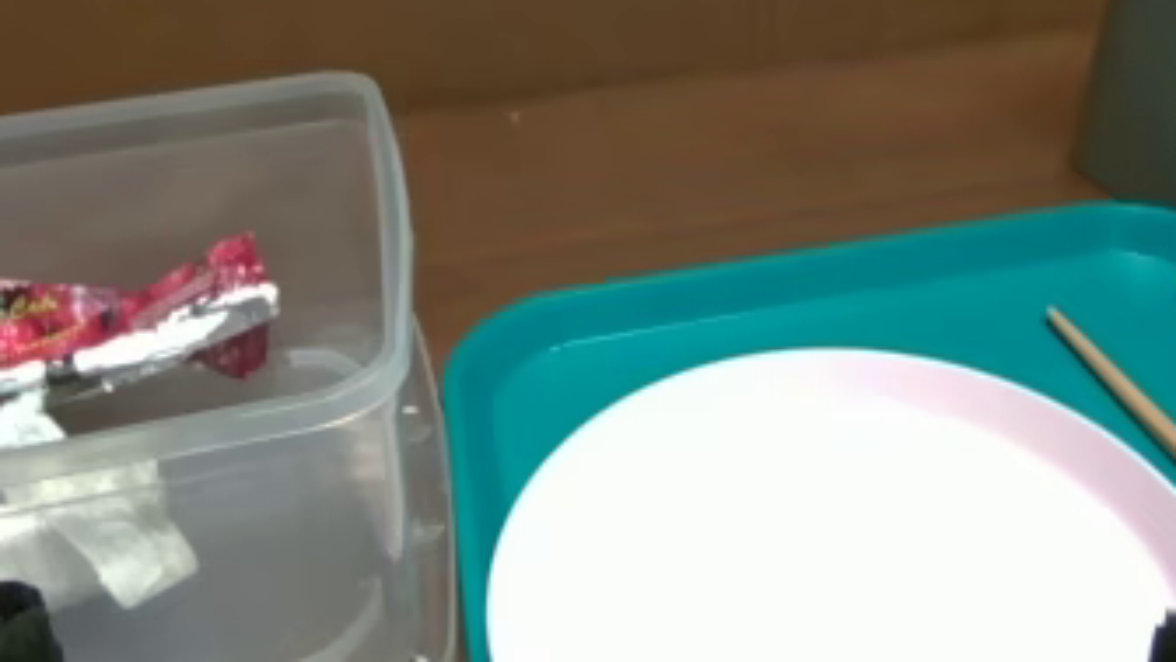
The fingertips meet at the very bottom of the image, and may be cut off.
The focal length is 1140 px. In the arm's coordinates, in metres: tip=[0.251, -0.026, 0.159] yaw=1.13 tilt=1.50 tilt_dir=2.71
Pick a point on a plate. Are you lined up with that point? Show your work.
Plate: at (841, 569)
Spot straight below the gripper: below the picture
Error right in the picture ≈ 0.055 m
Error up in the picture ≈ 0.160 m
Picture right, in the arm's axes = (cos(yaw), sin(yaw)) = (cos(1.13), sin(1.13)) = (0.427, 0.904)
Picture up, in the arm's axes = (-sin(yaw), cos(yaw)) = (-0.904, 0.427)
Move = error right * picture right + error up * picture up = 0.055 * (0.427, 0.904) + 0.160 * (-0.904, 0.427) = (-0.121, 0.118) m
Goal = tip + move = (0.251, -0.026) + (-0.121, 0.118) = (0.130, 0.092) m
Distance to move = sqrt((-0.121)^2 + 0.118^2) = 0.169 m
Lined up (within 0.02 m)? 0.169 >= 0.02, so no
